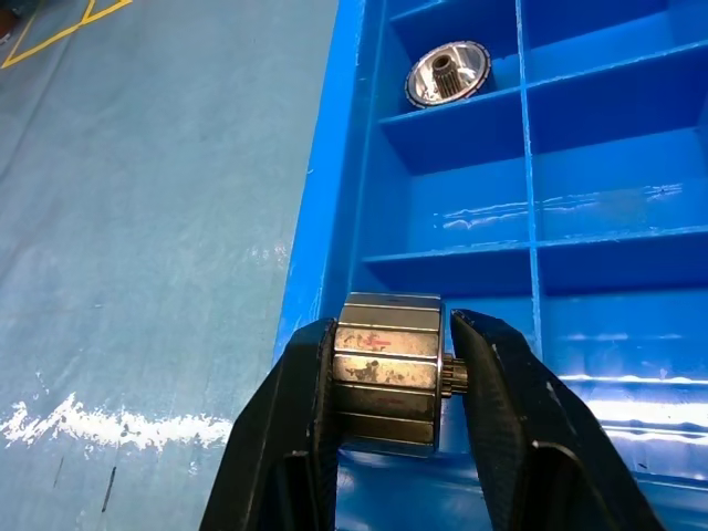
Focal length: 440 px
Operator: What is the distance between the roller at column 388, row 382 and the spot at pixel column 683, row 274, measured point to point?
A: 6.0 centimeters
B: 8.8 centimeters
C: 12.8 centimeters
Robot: B
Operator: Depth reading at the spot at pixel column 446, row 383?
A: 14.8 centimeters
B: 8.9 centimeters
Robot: B
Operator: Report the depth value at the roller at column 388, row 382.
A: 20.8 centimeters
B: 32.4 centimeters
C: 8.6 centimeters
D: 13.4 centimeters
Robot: C
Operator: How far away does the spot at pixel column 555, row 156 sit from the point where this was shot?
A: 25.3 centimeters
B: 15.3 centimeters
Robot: B
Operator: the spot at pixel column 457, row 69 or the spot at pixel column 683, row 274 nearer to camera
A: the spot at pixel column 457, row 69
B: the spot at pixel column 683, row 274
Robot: B
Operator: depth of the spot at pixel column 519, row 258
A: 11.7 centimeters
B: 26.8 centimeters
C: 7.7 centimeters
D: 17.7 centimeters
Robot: A
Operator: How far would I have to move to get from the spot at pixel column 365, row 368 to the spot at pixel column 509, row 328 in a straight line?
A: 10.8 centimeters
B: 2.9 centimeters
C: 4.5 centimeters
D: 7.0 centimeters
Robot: B
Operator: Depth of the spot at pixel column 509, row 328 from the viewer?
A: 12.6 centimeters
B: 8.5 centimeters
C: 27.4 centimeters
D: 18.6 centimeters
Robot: B
